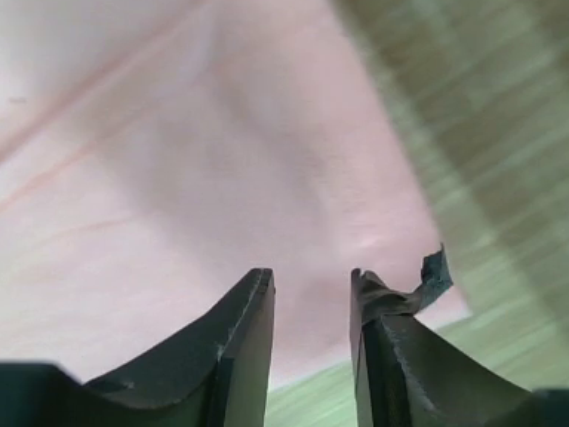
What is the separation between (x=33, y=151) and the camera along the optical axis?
178mm

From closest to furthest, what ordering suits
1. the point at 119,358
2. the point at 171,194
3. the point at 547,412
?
1. the point at 547,412
2. the point at 171,194
3. the point at 119,358

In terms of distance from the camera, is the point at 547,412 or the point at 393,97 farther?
the point at 393,97

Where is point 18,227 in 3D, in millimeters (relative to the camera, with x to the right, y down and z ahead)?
(-84, 4, 189)

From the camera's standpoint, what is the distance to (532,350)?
0.20 m

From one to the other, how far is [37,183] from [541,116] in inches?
5.99

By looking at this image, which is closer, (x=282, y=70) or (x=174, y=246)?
(x=282, y=70)

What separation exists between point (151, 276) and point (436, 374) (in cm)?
13.0

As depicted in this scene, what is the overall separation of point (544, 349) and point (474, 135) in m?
0.08

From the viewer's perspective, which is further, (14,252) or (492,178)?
(14,252)

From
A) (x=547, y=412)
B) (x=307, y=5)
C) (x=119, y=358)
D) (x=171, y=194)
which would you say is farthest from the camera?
(x=119, y=358)

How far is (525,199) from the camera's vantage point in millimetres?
174

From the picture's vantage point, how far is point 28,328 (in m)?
0.21

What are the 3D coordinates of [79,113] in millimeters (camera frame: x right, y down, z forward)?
(-59, -29, 172)

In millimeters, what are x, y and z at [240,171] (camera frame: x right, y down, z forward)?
(-13, -13, 177)

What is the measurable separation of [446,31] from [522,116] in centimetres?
3.4

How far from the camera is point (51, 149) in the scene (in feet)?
0.58

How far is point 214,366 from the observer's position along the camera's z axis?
0.278 ft

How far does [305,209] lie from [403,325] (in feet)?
0.27

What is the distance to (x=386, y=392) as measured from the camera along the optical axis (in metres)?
0.09

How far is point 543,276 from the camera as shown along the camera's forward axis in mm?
185

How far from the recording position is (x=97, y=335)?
0.673 ft

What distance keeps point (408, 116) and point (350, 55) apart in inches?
0.96
